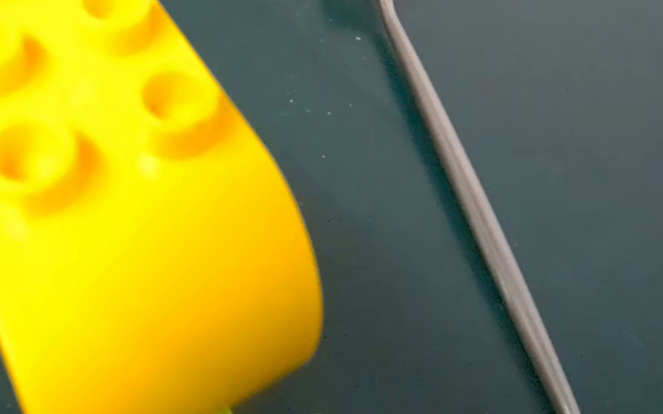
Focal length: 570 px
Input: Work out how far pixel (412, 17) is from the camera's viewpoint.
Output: Approximately 10.6in.
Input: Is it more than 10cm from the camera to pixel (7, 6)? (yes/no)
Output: No
